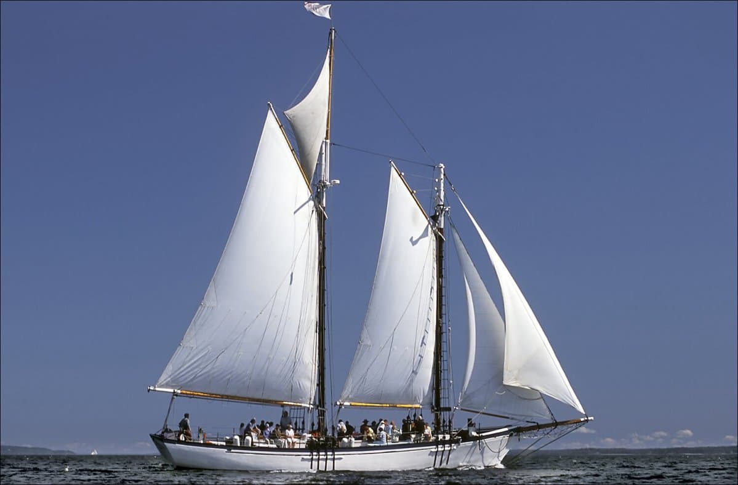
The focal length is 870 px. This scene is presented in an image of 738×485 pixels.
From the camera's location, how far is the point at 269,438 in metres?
47.6

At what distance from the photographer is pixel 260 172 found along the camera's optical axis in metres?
50.4

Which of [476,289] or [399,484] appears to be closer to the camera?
[399,484]

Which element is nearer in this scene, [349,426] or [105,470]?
[349,426]

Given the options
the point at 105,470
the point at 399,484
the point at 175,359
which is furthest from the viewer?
the point at 105,470

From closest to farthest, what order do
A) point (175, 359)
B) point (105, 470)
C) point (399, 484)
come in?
point (399, 484) → point (175, 359) → point (105, 470)

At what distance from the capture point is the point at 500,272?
50969 millimetres

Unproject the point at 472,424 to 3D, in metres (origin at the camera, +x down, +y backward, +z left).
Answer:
(10.68, -51.38, -6.07)

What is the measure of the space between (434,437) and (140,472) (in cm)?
1829

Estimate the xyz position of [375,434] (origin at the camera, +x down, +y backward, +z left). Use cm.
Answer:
(1073, -4894, -34)

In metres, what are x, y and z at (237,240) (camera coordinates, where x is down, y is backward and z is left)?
(-0.09, -49.06, 7.35)

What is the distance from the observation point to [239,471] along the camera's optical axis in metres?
45.5

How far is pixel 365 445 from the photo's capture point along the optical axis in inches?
1850

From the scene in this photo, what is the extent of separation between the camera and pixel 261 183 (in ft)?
165

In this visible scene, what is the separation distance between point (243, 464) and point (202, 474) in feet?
7.63

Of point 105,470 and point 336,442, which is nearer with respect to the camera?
point 336,442

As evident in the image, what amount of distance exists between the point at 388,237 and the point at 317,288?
5.25 m

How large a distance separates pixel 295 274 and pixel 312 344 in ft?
14.0

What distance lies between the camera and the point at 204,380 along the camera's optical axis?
47500 millimetres

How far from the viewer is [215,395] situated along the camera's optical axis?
48.1m

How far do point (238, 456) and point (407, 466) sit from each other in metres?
9.42

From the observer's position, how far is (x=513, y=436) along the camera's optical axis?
170 feet

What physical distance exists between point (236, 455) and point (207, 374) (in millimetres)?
4807
